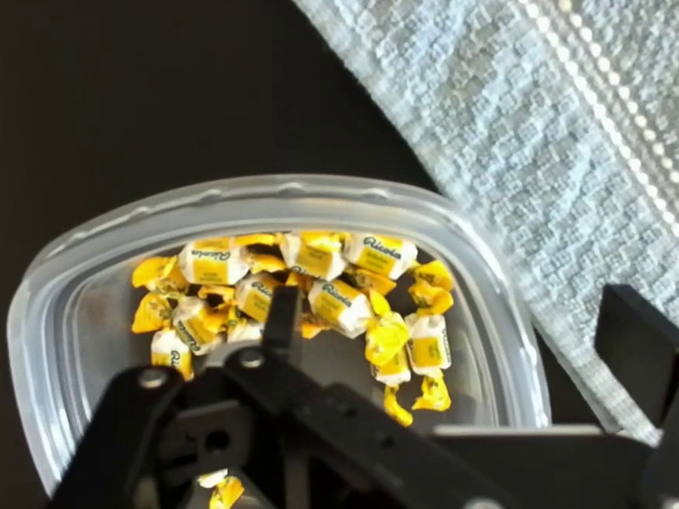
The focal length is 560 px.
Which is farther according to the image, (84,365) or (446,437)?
(84,365)

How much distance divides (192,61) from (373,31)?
6.3 cm

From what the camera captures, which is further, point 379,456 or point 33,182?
point 33,182

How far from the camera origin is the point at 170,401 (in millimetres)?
103

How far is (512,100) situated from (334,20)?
63 mm

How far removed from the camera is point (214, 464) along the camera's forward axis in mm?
117

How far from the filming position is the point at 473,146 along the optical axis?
188 millimetres

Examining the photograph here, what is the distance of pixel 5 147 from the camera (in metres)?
0.21

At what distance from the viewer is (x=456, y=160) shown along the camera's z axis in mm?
190

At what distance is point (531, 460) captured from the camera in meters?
0.09

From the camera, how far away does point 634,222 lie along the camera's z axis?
189 millimetres

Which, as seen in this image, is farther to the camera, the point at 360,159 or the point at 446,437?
the point at 360,159

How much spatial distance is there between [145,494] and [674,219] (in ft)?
0.59

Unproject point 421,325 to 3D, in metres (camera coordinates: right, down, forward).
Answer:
(0.030, 0.026, 0.206)

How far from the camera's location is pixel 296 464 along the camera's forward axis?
0.315ft

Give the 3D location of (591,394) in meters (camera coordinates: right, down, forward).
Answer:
(0.096, 0.054, 0.213)

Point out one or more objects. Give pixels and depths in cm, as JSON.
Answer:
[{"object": "bowl", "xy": [39, 325], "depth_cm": 19.3}]

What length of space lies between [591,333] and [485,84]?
0.316ft
